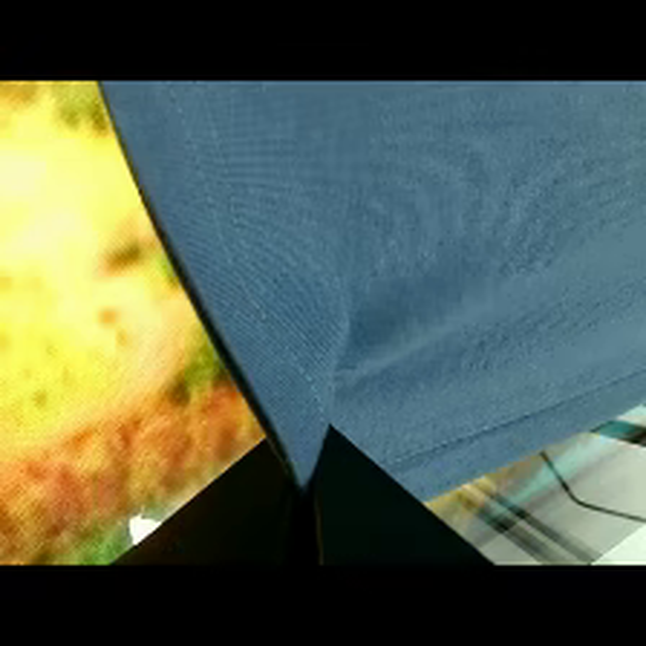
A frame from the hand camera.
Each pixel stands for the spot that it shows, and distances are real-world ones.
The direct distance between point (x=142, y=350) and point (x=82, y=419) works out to 2.3 cm.
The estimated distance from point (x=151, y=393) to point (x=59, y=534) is 4.5 cm.
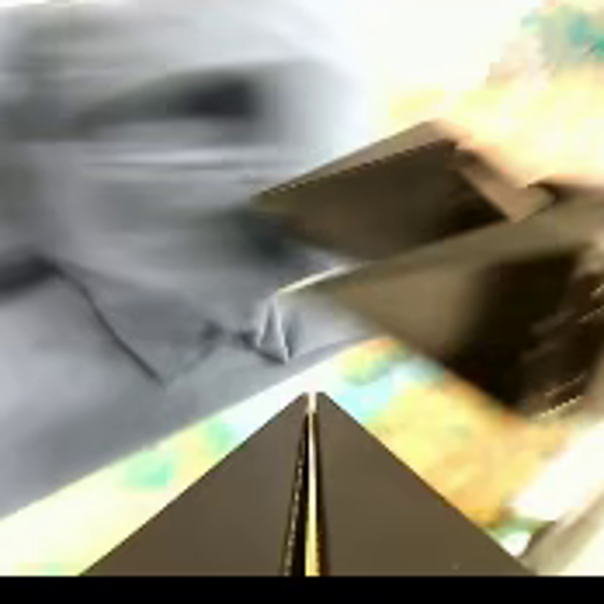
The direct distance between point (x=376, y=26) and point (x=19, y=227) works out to 27.9 cm.
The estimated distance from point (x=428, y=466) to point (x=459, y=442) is 3.6 cm.
